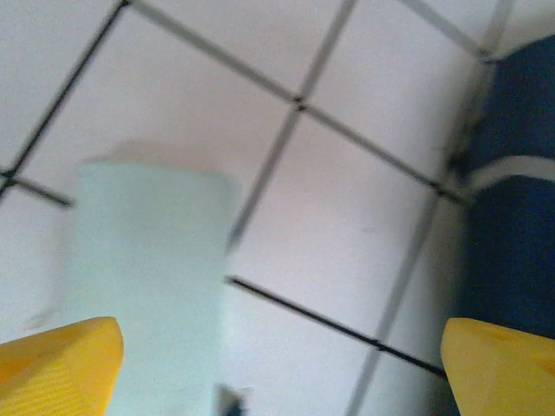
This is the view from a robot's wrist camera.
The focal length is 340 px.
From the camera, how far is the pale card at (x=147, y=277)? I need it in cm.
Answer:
15.2
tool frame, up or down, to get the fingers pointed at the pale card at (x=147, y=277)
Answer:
down
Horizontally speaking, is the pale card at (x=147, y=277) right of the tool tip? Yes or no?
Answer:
No.
